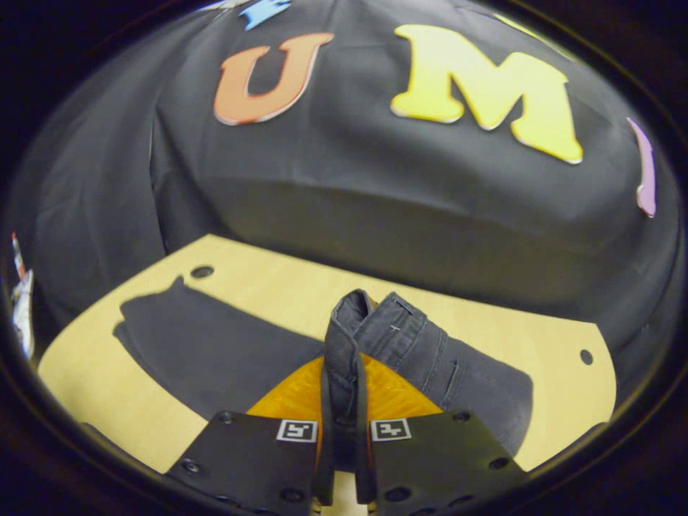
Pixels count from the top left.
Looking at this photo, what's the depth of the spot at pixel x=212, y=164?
46.2 cm
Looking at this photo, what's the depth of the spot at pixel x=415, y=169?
33.8 cm
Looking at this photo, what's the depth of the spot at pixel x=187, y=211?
55.5 cm
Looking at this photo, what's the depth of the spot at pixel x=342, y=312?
18.7 cm
